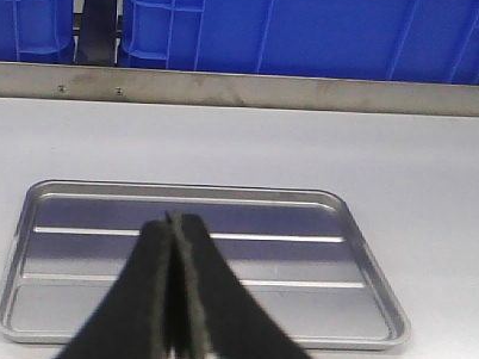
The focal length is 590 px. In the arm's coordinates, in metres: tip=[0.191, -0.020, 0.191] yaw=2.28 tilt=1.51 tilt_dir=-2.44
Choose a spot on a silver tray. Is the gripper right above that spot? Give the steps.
Silver tray: at (293, 246)
Going straight down, the gripper lands: below the image
Error right in the image ≈ 0.095 m
Error up in the image ≈ 0.240 m
Image right, in the arm's axes = (cos(yaw), sin(yaw)) = (cos(2.28), sin(2.28)) = (-0.651, 0.759)
Image up, in the arm's axes = (-sin(yaw), cos(yaw)) = (-0.759, -0.651)
Move = error right * image right + error up * image up = 0.095 * (-0.651, 0.759) + 0.240 * (-0.759, -0.651) = (-0.244, -0.084) m
New position = tip + move = (0.191, -0.020) + (-0.244, -0.084) = (-0.053, -0.104) m
Distance to move = sqrt((-0.244)^2 + (-0.084)^2) = 0.258 m
Lined up (within 0.02 m)? 0.258 >= 0.02, so no
